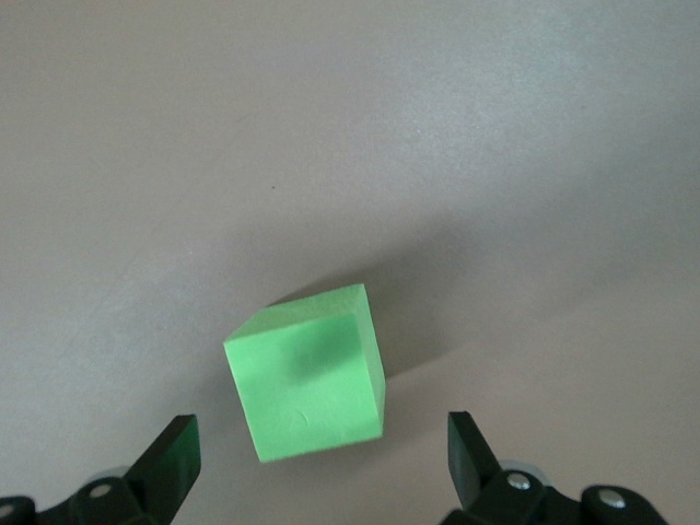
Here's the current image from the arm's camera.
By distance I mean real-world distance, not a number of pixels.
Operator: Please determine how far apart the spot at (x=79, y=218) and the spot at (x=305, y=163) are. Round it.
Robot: I'd say 5 in.
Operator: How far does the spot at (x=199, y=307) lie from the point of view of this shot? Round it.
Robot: The camera is 10 in from the spot at (x=199, y=307).
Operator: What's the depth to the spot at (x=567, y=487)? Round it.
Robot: The spot at (x=567, y=487) sits about 10 in away.
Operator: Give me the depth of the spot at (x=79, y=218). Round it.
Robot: 10 in.
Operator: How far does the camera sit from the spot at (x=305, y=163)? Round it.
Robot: It's roughly 9 in from the lens.
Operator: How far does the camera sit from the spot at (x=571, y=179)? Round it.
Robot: Somewhere near 9 in.
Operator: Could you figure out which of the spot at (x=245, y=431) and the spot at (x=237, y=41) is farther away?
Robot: The spot at (x=245, y=431) is farther.
